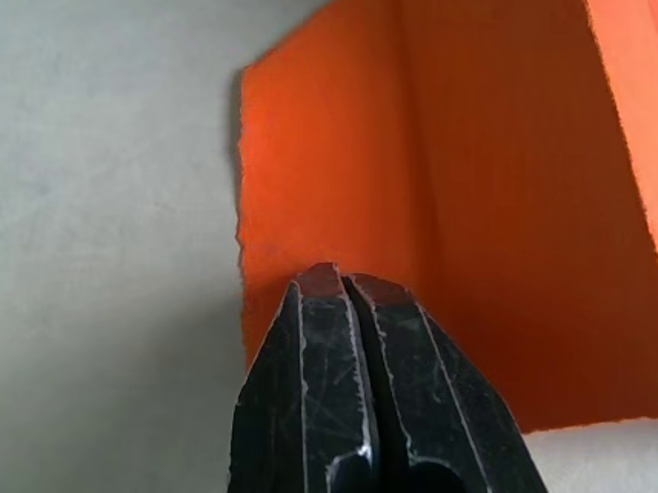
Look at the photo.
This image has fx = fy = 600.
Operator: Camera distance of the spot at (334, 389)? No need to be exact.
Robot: 6 cm
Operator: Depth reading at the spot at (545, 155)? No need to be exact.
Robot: 9 cm
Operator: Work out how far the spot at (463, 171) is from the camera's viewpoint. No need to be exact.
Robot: 11 cm
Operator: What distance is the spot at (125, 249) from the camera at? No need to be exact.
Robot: 11 cm
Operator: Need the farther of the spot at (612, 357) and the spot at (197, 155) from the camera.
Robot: The spot at (197, 155)
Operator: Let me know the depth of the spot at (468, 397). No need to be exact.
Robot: 7 cm
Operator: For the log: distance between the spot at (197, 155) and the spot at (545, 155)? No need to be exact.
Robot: 6 cm
